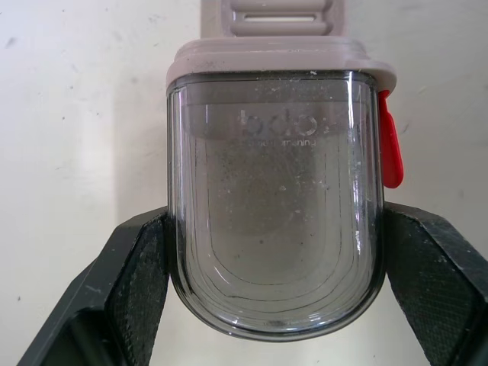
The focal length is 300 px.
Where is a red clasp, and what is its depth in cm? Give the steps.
Position in the image: (390, 140)
Edge pixels: (386, 90), (394, 188)
Span in pixels = sqrt((394 - 386)^2 + (188 - 90)^2) = 98 px
Actual span ≈ 3.2 cm
Distance from the camera = focal length * actual span / span in pixels = 300 * 3.2 / 98 = 9.8 cm
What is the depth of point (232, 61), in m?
0.08
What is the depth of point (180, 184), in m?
0.09
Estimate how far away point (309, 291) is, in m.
0.09
